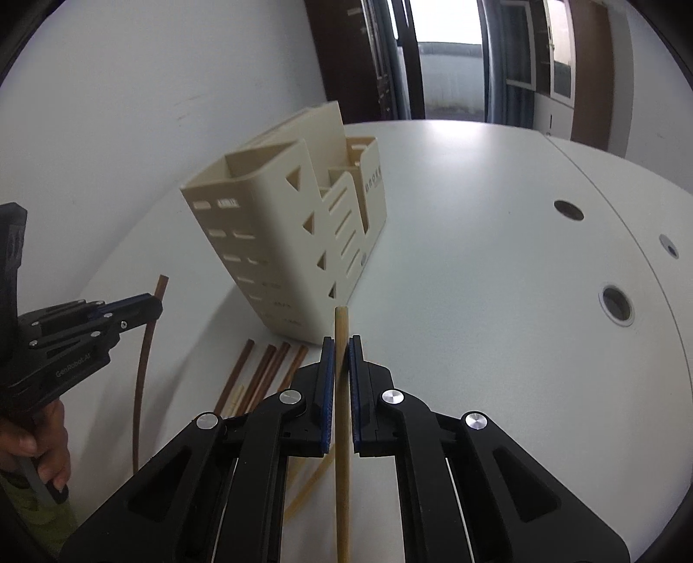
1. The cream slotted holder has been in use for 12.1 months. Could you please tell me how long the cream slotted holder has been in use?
The cream slotted holder has been in use for 12.1 months.
2. Range to the spot at (207, 137)? Answer in a sentence.
The spot at (207, 137) appears at a camera distance of 87.1 cm.
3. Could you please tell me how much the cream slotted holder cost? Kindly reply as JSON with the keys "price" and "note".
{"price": null, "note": "The price cannot be told from the photo."}
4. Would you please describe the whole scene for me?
A cream-coloured slotted holder stands on a white table, with several dark and light thin sticks lying near it. A black gripper in the foreground holds a light stick, while a hand at the left holds another black gripper with a dark stick. A window and some dark furniture can be seen in the background.
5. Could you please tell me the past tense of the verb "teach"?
Taught
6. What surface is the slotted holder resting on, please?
A smooth white tabletop
